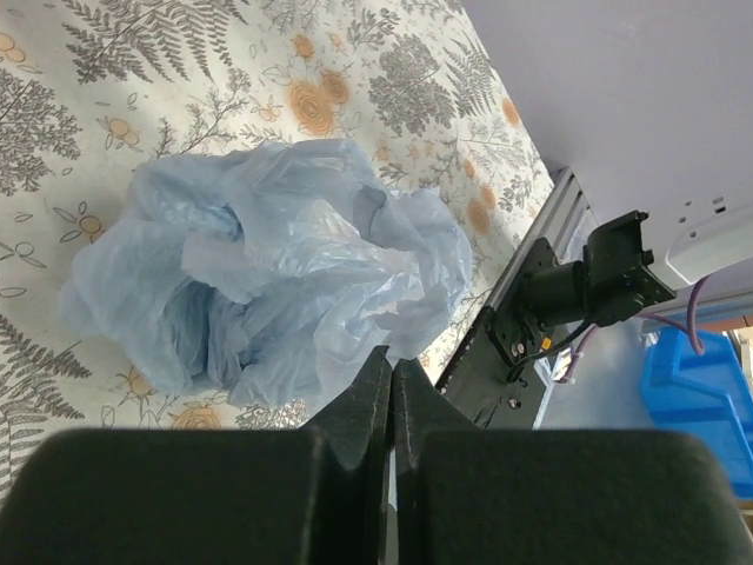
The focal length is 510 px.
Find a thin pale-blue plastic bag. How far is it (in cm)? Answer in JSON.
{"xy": [266, 267], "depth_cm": 17.2}
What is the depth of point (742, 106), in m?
0.638
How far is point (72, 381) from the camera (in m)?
0.228
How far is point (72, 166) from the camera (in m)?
0.251
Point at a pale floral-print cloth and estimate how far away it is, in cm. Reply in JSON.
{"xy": [61, 88], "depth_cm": 25.7}
